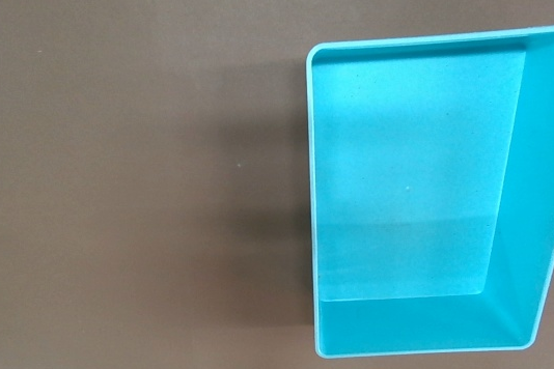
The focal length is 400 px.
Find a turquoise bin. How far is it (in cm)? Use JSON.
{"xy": [449, 137], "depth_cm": 44.2}
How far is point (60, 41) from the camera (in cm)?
41.2
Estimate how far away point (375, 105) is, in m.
0.43
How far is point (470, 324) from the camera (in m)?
0.47
